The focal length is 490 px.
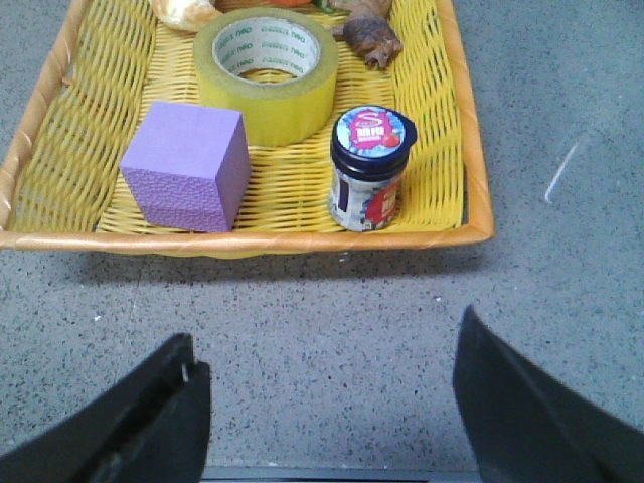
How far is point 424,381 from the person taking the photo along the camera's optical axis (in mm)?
298

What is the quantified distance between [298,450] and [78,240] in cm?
16.5

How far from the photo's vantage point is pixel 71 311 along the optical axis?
1.048 feet

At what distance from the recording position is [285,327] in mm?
316

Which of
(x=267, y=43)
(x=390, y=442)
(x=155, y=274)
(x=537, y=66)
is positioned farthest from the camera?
(x=537, y=66)

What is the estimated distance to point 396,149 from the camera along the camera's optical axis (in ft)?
0.93

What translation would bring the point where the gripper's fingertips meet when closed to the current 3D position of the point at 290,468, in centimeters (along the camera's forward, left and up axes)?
(15.4, 1.9, -9.8)

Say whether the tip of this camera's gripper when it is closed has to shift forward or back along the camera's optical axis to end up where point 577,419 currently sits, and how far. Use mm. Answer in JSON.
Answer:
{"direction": "back", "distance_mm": 42}

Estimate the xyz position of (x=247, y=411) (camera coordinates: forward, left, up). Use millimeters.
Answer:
(288, 42, -105)

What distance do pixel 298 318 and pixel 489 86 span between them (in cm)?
28.0

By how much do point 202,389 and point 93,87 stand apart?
1.102 ft

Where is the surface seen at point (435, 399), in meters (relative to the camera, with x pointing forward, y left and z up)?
(0.292, -0.068, -0.100)

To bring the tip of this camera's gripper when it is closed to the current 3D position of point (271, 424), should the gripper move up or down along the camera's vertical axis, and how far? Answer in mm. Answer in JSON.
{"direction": "down", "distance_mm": 79}

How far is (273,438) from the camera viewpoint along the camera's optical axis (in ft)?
0.92

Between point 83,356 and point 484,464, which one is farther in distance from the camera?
point 83,356

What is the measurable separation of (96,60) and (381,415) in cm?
33.6

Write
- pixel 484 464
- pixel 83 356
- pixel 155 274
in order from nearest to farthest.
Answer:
1. pixel 484 464
2. pixel 83 356
3. pixel 155 274

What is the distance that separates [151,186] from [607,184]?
0.33 m

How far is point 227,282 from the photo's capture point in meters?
0.33

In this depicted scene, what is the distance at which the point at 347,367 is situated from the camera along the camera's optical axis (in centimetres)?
30.2

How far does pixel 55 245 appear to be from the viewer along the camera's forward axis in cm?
26.6

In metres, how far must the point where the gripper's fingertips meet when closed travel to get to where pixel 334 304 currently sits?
0.21

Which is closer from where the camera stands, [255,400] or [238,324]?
[255,400]

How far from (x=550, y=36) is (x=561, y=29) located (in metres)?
0.02

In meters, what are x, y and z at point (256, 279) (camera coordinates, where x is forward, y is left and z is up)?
(0.334, 0.042, -0.033)

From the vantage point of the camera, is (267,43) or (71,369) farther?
(267,43)

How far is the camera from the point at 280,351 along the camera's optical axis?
30.7 cm
